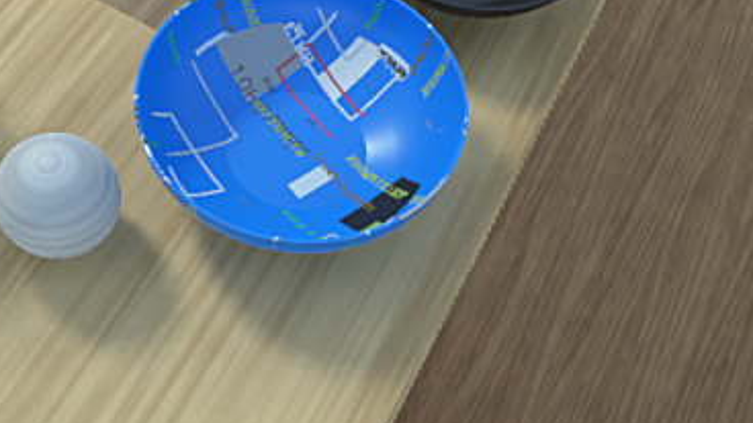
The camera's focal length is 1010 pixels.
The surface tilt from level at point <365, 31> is 50°.
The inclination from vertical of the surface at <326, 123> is 90°.
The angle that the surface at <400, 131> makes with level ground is 31°.
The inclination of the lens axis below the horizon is 59°.
